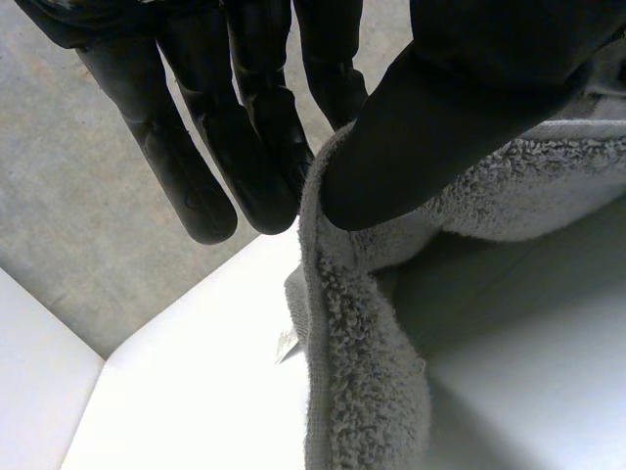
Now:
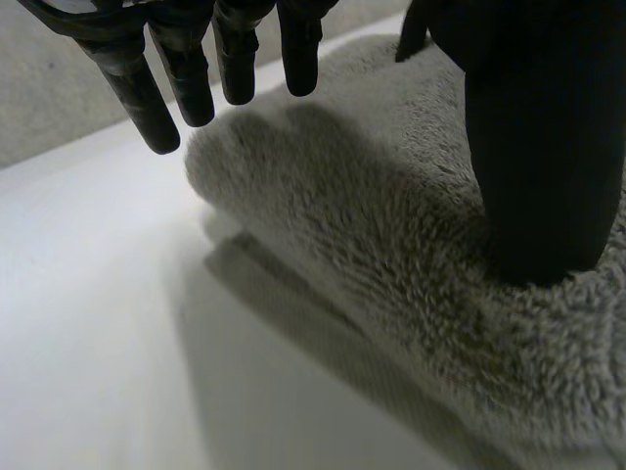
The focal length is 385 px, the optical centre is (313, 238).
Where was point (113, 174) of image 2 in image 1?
[282, 267]
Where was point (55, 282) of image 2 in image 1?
[277, 348]
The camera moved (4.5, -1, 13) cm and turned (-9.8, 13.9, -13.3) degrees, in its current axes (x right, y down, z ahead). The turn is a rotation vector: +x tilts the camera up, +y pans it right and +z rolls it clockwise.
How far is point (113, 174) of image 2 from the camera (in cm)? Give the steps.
Match in image 1: (282, 267)
Lens distortion: small
Without the rotation = (282, 267) rotated by (9.8, -13.9, 13.3) degrees = (186, 181)
Parallax in x = 186 - 113 = 73 px
Pixels from centre = 186 - 313 = -127 px
Depth = (focal length * move right - pixels from centre * move ahead) / parallax = (385 * 4.5 - (-127) * 13) / 73 = (1732.5 - (-1651)) / 73 = 3383.5 / 73 = 46.3 cm
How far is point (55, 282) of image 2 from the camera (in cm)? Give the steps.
Match in image 1: (277, 348)
Lens distortion: small
Without the rotation = (277, 348) rotated by (9.8, -13.9, 13.3) degrees = (164, 262)
Parallax in x = 164 - 55 = 109 px
Pixels from centre = 164 - 313 = -149 px
Depth = (focal length * move right - pixels from centre * move ahead) / parallax = (385 * 4.5 - (-149) * 13) / 109 = (1732.5 - (-1937)) / 109 = 3669.5 / 109 = 33.7 cm
